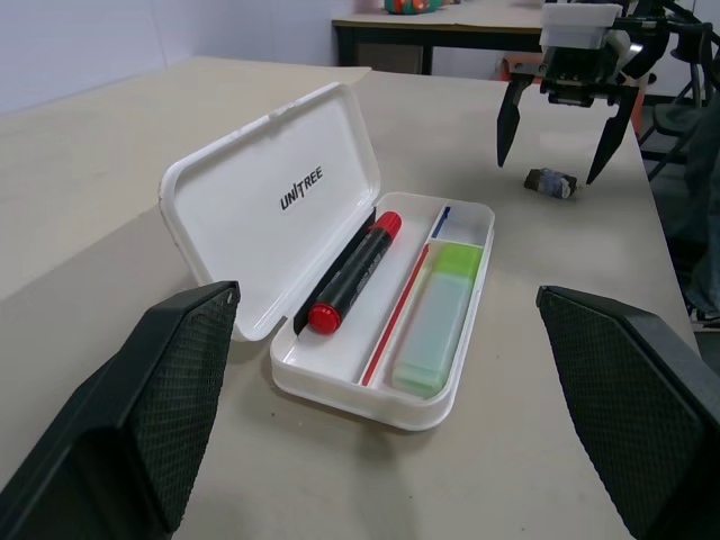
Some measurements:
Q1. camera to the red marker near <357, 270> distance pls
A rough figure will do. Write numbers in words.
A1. twenty-five centimetres

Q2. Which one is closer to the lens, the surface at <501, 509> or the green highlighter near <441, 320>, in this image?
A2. the surface at <501, 509>

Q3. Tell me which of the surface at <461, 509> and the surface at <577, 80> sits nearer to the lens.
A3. the surface at <461, 509>

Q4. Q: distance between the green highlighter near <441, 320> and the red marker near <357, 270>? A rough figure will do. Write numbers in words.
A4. six centimetres

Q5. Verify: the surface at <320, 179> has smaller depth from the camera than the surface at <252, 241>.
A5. no

